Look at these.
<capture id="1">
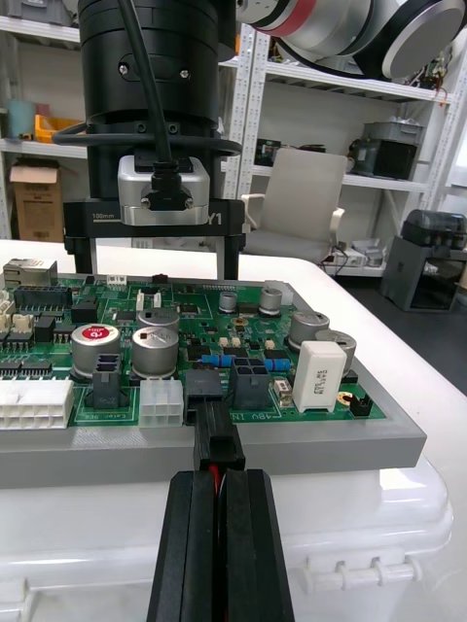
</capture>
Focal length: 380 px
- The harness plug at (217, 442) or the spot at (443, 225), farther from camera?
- the spot at (443, 225)
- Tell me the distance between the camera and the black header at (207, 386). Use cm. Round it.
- ~13 centimeters
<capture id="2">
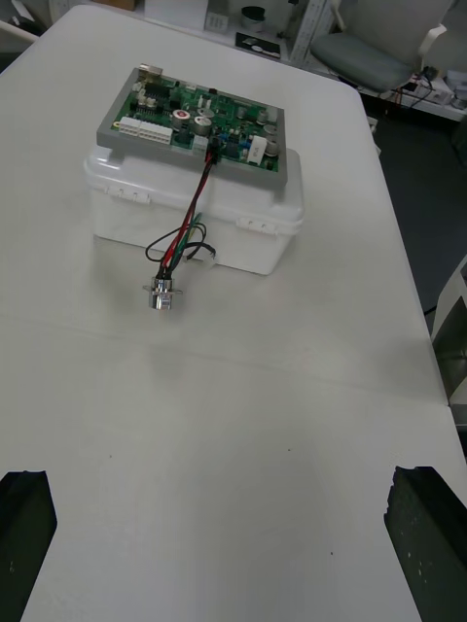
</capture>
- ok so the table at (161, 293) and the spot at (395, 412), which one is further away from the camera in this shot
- the spot at (395, 412)
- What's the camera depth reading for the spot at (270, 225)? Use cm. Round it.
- ~42 centimeters
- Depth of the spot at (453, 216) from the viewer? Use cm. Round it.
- ~214 centimeters
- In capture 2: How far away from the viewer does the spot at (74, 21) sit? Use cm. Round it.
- ~84 centimeters
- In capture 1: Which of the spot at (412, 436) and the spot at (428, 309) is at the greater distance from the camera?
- the spot at (428, 309)
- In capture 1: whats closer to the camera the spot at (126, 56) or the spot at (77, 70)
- the spot at (126, 56)
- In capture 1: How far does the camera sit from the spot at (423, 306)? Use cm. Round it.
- ~278 centimeters
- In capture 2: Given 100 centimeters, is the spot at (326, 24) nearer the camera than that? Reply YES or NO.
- NO
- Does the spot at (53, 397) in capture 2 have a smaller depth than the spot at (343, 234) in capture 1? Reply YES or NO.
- YES
